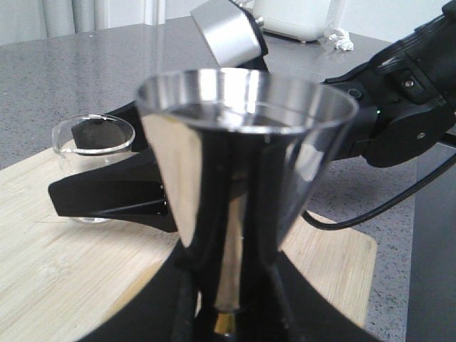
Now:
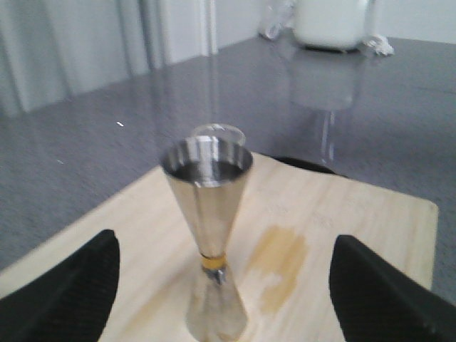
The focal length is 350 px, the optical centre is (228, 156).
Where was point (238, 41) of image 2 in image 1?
[191, 15]
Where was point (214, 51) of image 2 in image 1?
[161, 21]
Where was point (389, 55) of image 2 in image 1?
[348, 50]
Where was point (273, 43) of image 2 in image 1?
hidden
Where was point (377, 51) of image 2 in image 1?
[337, 46]
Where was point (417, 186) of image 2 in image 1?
[357, 210]
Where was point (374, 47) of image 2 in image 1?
[335, 41]
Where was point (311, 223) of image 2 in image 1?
hidden
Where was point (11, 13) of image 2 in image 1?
out of view
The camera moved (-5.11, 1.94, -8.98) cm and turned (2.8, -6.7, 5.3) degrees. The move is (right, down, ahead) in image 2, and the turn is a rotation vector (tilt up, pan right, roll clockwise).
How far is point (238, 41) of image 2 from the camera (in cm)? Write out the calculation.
Match in image 1: (191, 15)
Lens distortion: small
Without the rotation = (191, 15) rotated by (-2.8, 6.7, -5.3) degrees = (221, 37)
Disparity in x = 221 - 238 = -17 px
Pixels from centre = 221 - 228 = -7 px
Depth = (focal length * move right - pixels from centre * move ahead) / disparity = (350 * (-5.11) - (-7) * (-8.98)) / (-17) = (-1788.5 - 62.86) / (-17) = -1851.36 / (-17) = 108.9 cm
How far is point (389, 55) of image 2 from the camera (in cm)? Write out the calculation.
Match in image 1: (348, 50)
Lens distortion: small
Without the rotation = (348, 50) rotated by (-2.8, 6.7, -5.3) degrees = (384, 51)
Disparity in x = 384 - 389 = -5 px, too small to triangulate
Estimated depth ~ 98.4 cm
